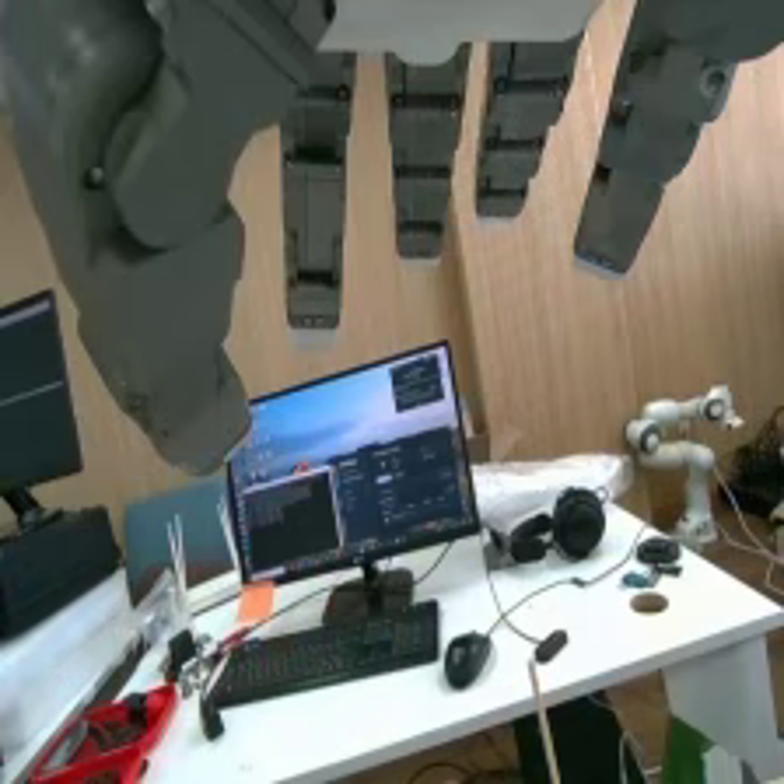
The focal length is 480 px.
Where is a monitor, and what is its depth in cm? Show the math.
Location: (362, 467)
Endpoints: (232, 498), (467, 462)
Size in the image = sqrt((467 - 232)^2 + (498 - 462)^2) = 238 px
Actual size ≈ 53.5 cm
Distance from the camera = focal length * actual size / size in the image = 480 * 53.5 / 238 = 107.9 cm
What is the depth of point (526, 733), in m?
1.02
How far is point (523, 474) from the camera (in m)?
1.15
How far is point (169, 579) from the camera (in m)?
1.10
